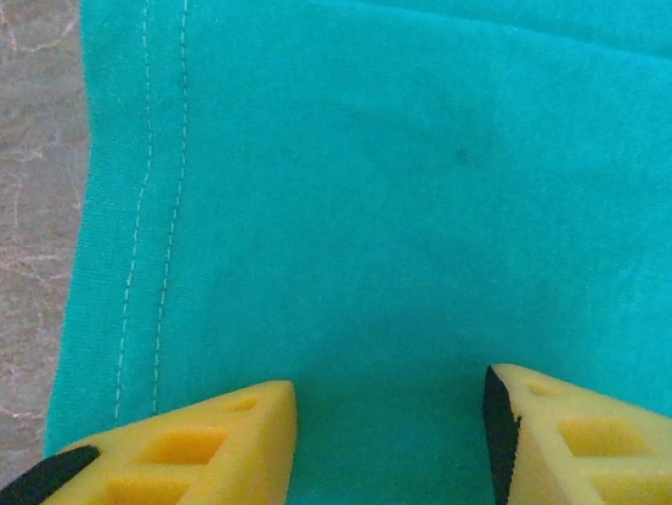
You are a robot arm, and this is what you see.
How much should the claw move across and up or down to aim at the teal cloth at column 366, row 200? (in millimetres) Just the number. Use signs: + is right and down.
[-5, -35]
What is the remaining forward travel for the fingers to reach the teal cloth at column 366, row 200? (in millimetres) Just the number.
14
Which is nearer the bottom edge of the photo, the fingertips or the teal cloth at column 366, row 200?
the fingertips
